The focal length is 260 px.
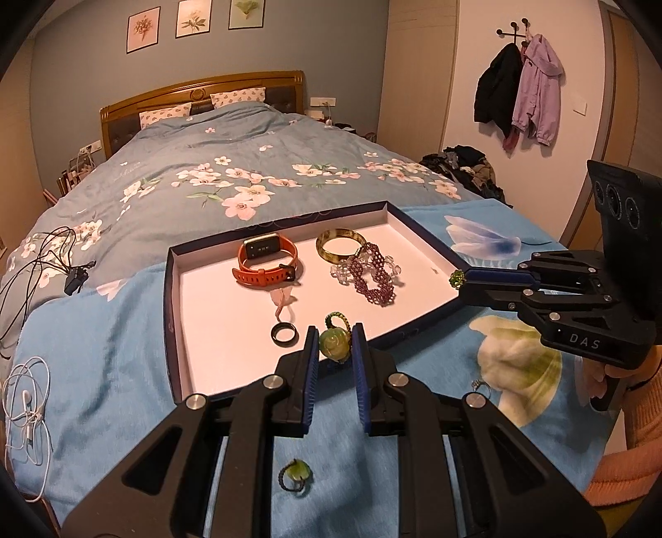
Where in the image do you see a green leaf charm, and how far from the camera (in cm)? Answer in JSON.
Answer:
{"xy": [295, 476], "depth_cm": 11.7}

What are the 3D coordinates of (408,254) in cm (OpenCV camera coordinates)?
(9.3, -1.6, 31.2)

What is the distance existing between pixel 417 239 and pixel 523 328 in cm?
17.6

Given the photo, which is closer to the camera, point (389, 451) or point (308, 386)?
point (308, 386)

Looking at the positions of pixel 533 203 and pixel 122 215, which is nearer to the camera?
pixel 122 215

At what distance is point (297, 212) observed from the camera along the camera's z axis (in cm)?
50.7

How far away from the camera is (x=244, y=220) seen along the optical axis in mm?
462

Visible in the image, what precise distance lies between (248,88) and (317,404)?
2.199 m

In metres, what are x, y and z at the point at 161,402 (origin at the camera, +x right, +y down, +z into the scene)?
(-0.135, 0.105, 0.144)

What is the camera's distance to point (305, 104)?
1.970 meters

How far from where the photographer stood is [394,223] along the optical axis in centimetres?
35.2

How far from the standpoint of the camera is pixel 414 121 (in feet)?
6.321

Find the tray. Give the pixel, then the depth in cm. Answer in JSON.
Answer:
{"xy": [174, 323], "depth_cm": 18.4}

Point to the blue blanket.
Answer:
(104, 373)

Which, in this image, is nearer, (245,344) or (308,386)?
(308,386)

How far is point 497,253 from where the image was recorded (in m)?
0.329

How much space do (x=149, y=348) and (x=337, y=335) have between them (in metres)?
0.182

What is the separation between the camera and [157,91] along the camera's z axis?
4.182 feet

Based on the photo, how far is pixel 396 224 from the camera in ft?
1.145

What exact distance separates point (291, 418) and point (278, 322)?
6.17 inches

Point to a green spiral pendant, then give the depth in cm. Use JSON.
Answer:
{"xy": [334, 344], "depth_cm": 11.8}
